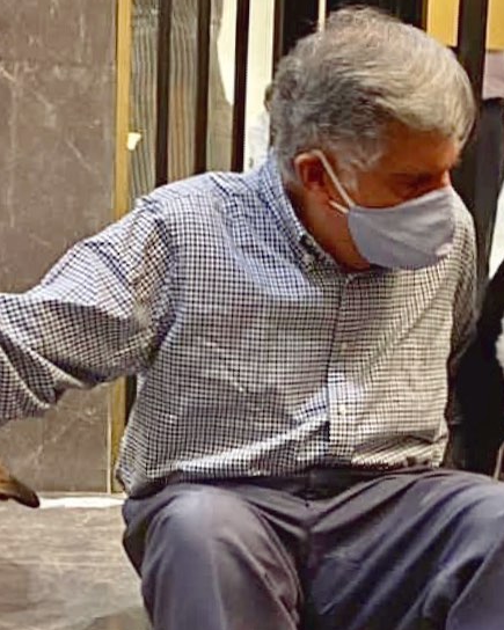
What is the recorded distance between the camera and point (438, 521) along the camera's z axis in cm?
158

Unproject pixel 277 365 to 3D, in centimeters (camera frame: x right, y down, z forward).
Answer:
(3, 6, 167)

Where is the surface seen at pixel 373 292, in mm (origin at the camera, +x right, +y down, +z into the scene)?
(152, -28, 1727)

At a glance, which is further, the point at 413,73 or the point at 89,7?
the point at 89,7

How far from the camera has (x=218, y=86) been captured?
311cm

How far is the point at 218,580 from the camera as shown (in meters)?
1.41

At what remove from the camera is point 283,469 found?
1672 millimetres

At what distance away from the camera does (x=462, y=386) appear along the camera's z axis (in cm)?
209

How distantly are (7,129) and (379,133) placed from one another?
127 cm

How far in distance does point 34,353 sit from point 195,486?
9.3 inches

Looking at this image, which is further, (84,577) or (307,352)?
(84,577)

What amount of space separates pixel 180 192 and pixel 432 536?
0.52m

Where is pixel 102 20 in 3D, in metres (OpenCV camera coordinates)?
(-0.29, -0.56, 2.71)

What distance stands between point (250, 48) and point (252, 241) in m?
1.82

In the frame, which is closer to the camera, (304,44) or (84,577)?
(304,44)

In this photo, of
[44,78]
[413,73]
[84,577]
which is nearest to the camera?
[413,73]

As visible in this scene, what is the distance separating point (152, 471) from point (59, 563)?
2.00ft

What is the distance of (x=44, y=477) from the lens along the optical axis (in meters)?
2.78

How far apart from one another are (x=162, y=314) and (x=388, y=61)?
40 cm

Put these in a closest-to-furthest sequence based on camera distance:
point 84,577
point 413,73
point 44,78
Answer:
point 413,73 → point 84,577 → point 44,78

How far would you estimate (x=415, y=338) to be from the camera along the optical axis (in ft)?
5.81

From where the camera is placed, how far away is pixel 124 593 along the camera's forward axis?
2028mm

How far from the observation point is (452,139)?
1.61 m
